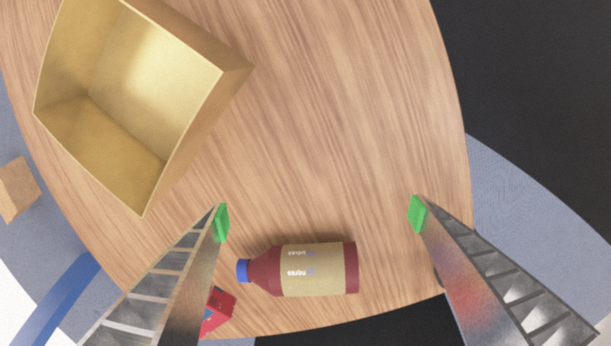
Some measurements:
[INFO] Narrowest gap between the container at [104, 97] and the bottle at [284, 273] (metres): 0.11
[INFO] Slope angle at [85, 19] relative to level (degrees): 90
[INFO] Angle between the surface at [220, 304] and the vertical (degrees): 0
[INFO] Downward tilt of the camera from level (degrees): 65
